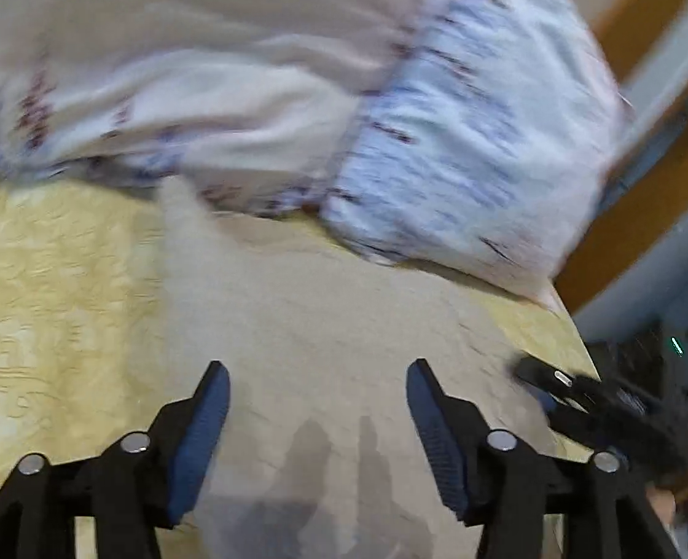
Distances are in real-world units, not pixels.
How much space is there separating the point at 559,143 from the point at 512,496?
40.0cm

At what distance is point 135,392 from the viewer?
15.5cm

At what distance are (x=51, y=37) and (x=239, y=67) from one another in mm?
120

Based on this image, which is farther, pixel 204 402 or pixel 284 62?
pixel 284 62

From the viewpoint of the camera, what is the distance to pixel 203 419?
0.289 feet

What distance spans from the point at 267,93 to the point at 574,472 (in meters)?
0.249

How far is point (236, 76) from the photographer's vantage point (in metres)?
0.206

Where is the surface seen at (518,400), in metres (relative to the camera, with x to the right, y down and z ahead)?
(0.135, 0.092, 0.258)

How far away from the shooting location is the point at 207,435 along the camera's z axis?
0.090 meters

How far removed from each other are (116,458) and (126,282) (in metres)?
0.145

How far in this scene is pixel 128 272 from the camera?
188 mm

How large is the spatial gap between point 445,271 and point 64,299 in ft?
1.202

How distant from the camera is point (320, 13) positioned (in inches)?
8.01

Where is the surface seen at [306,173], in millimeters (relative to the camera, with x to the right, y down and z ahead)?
(-28, -82, 283)

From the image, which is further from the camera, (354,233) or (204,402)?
(354,233)

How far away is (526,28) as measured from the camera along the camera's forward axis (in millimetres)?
279

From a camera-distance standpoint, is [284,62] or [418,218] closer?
[284,62]

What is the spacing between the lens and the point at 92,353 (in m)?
0.151

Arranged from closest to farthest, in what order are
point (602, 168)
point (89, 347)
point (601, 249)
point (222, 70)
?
point (89, 347) < point (222, 70) < point (602, 168) < point (601, 249)

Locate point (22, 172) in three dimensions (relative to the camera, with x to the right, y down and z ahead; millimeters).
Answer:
(-208, -70, 171)

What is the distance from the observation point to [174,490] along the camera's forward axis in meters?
0.064

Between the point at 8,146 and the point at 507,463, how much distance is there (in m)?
0.276

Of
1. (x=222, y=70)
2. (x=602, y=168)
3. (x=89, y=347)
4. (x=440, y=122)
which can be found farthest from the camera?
(x=602, y=168)
